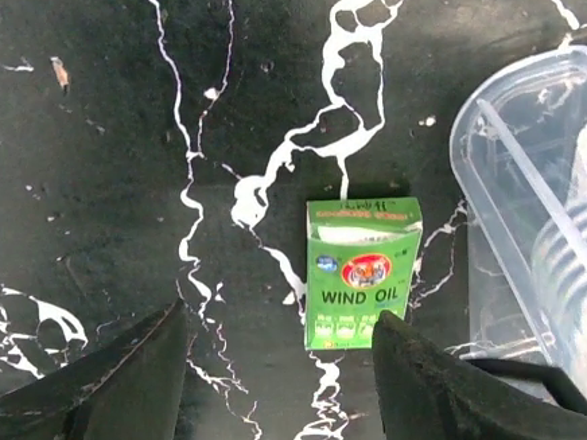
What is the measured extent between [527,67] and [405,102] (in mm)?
32

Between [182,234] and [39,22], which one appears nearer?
[39,22]

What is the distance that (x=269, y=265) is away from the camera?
0.183 m

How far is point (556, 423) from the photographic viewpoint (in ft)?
0.225

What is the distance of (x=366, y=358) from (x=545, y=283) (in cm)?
13.7

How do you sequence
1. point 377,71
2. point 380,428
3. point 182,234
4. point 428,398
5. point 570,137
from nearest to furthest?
point 428,398 < point 570,137 < point 377,71 < point 182,234 < point 380,428

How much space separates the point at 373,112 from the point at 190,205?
6.1 centimetres

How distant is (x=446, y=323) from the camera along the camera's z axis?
21.8 centimetres

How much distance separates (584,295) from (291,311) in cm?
12.4

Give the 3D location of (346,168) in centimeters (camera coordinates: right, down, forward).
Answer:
(1.6, -1.5, 15.9)

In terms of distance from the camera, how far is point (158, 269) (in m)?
0.179

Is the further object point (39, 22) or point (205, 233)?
point (205, 233)

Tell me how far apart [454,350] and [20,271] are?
0.584ft

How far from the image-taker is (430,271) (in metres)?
0.195

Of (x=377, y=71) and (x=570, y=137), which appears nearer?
(x=570, y=137)

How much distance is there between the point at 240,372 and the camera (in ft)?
0.744

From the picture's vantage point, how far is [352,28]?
13.1 centimetres

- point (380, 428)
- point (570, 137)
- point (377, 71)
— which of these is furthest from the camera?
point (380, 428)

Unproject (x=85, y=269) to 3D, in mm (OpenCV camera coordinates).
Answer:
(-70, 17, 175)

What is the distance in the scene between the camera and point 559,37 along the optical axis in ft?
0.453

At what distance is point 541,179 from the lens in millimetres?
112

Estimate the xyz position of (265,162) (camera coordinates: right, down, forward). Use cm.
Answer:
(-0.8, -1.7, 15.4)
